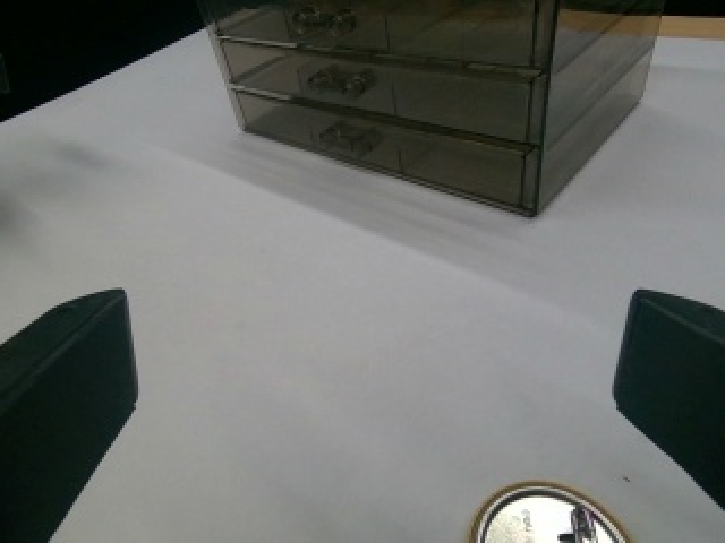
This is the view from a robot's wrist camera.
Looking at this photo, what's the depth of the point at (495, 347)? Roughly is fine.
About 19 centimeters
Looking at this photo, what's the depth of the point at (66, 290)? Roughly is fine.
About 26 centimeters
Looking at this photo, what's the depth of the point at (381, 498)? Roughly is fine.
About 16 centimeters
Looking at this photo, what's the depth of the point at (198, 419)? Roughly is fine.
About 19 centimeters
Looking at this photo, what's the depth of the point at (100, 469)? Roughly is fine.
About 18 centimeters
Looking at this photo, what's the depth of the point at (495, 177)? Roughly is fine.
About 24 centimeters
